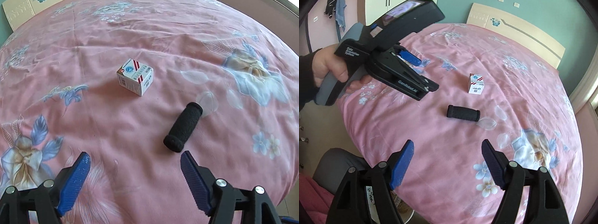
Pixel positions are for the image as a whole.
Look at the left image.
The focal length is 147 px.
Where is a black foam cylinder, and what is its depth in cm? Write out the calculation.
Pixel: (183, 130)
Opposite edges: (175, 121), (192, 132)
Apparent size = sqrt((192 - 175)**2 + (132 - 121)**2) = 20 px
Actual size ~ 3.1 cm
Depth = focal length * actual size / apparent size = 147 * 3.1 / 20 = 22.8 cm
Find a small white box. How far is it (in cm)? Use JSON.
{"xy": [135, 79], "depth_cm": 25.5}
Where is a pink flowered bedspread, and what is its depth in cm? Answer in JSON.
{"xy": [110, 41], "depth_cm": 40.9}
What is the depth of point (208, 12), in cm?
48.2
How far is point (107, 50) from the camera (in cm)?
38.3
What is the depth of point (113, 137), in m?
0.24
